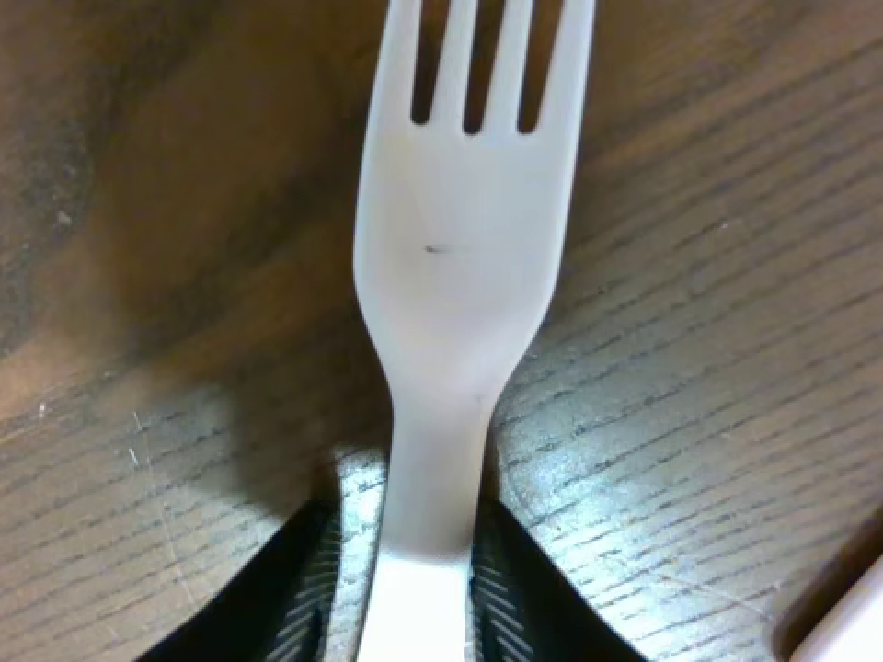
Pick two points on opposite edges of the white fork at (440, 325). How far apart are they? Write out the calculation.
Real span ≈ 2.2 cm
Edges: (364, 315), (532, 338)
Apparent span = √((532 − 364)² + (338 − 315)²) = 170 px
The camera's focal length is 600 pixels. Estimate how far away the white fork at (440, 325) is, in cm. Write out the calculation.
Distance = focal length × real span / apparent span = 600 × 2.2 / 170 = 7.8 cm
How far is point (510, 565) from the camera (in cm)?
7.4
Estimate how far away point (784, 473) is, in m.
0.092
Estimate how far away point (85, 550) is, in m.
0.102
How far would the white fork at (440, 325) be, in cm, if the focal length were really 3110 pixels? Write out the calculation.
Distance = focal length × real span / apparent span = 3110 × 2.2 / 170 = 40.2 cm
